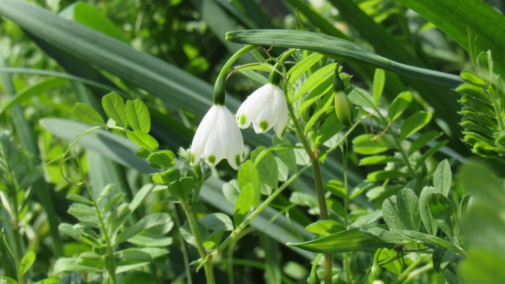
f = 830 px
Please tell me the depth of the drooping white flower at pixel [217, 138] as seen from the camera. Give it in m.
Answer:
I'd estimate 0.248 m.
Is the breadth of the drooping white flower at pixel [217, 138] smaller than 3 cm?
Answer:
yes
